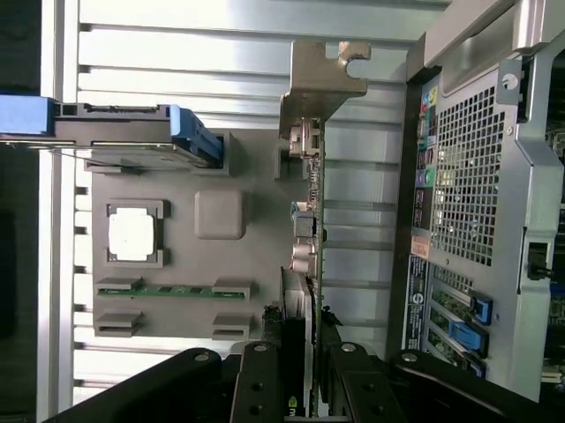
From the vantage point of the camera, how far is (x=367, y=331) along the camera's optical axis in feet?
1.144

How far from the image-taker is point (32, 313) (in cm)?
125.3

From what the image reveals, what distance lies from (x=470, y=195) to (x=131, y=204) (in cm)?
28.6

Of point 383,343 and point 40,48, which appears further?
point 40,48

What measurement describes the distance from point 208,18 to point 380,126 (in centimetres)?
19.9

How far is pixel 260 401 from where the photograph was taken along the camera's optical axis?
0.255ft

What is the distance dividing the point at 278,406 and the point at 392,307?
0.934 ft

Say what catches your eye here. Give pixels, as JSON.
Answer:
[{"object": "gpu", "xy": [306, 255]}]

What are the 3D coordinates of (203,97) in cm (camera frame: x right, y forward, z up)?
(-7.7, 34.1, 11.7)

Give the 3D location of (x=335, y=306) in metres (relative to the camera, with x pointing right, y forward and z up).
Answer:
(0.054, 0.349, -0.091)

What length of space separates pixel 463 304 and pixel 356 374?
0.187 meters

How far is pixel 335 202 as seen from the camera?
34.4 centimetres

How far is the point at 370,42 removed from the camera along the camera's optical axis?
33.5 cm

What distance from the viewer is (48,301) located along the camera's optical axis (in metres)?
0.351

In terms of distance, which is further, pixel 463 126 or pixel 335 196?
pixel 335 196

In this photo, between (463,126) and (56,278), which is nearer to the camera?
(463,126)

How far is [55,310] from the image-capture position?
0.355 meters

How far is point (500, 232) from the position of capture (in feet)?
0.646
